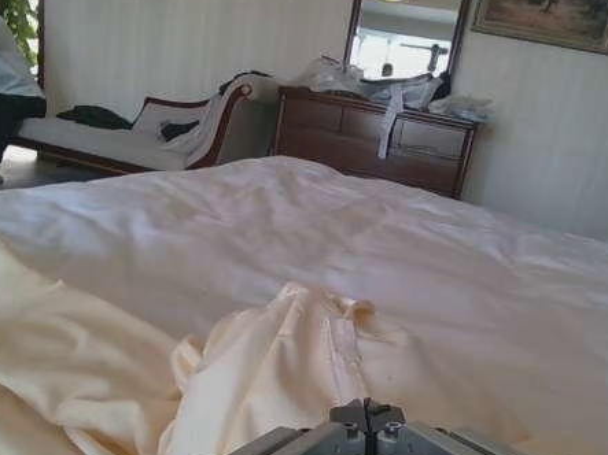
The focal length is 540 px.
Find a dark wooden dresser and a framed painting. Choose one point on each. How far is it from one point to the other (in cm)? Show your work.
Dark wooden dresser: at (334, 130), depth ≈ 314.4 cm
Framed painting: at (566, 3), depth ≈ 306.3 cm
Gap in the image plane ≈ 151.7 cm
Depth gap = 314.4 - 306.3 = 8.1 cm
Distance = sqrt(gap in the image plane^2 + depth gap^2) = sqrt(151.7^2 + 8.1^2) = 151.9 cm
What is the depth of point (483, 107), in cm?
295.7
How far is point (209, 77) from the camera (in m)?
3.772
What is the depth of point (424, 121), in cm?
299.6
